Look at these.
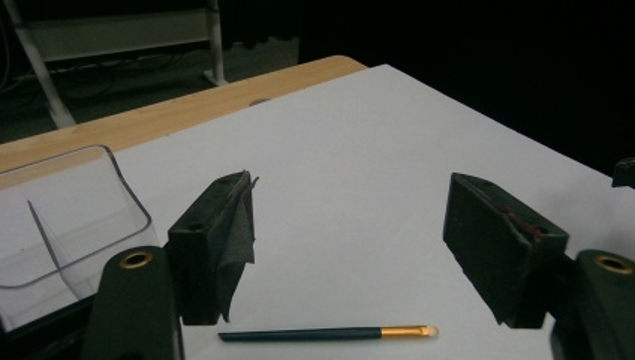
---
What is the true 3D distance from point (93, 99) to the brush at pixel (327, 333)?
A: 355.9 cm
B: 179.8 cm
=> B: 179.8 cm
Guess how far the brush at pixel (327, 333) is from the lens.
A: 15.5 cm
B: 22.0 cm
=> B: 22.0 cm
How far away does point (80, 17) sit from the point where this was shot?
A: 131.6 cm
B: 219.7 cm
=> A: 131.6 cm
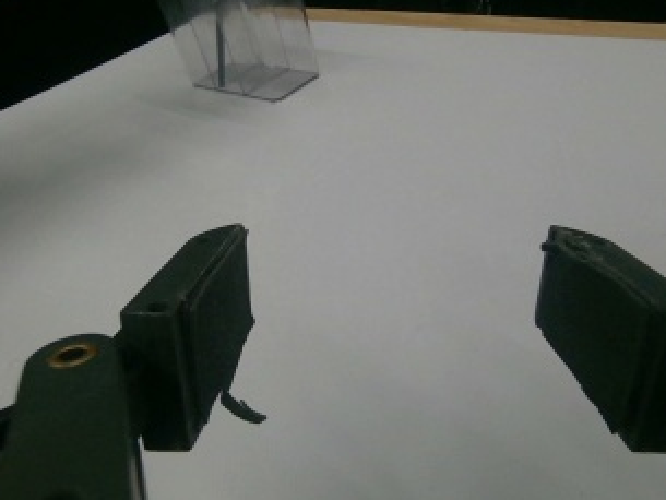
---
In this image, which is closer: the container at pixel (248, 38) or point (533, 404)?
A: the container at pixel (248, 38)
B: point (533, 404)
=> B: point (533, 404)
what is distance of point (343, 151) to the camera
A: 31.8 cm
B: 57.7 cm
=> A: 31.8 cm
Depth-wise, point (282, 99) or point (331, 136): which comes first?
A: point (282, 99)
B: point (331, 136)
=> B: point (331, 136)
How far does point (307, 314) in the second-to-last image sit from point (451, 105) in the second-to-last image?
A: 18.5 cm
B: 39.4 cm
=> B: 39.4 cm
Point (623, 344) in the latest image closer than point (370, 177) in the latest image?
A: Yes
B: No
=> A: Yes
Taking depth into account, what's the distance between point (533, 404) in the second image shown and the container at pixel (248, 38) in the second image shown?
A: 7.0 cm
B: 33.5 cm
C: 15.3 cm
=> B: 33.5 cm
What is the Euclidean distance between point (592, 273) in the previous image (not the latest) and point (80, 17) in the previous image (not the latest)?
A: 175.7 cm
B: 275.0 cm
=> A: 175.7 cm
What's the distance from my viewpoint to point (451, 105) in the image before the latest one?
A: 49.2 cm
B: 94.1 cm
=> A: 49.2 cm
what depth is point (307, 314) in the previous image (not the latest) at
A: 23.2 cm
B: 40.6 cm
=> A: 23.2 cm
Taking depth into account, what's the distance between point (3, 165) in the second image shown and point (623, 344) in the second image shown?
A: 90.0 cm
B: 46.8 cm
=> B: 46.8 cm
